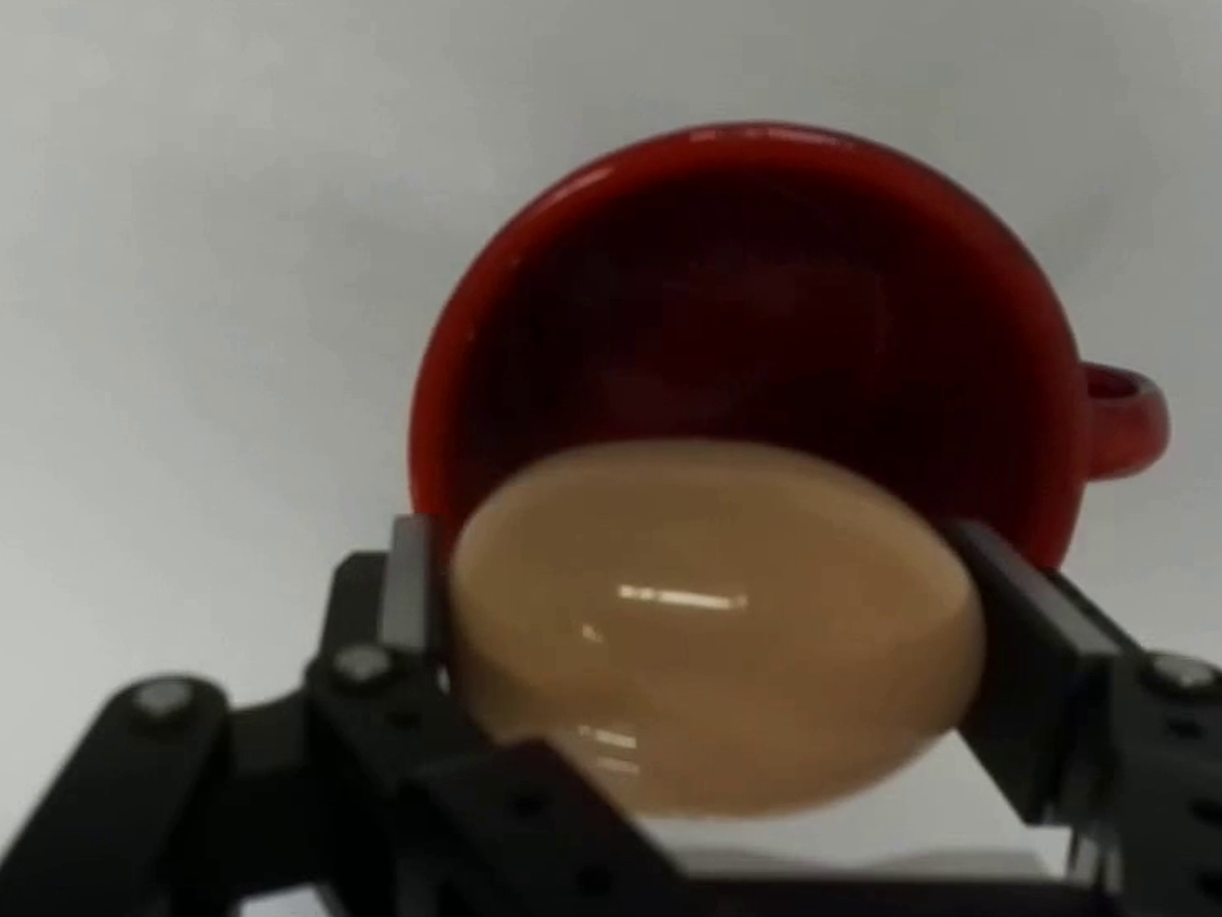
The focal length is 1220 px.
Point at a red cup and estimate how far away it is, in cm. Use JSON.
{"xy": [751, 299], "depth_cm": 21.9}
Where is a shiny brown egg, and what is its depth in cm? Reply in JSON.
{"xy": [716, 645], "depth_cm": 13.7}
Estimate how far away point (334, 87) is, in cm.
24.6
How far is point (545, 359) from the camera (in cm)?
22.5
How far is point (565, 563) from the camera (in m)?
0.14
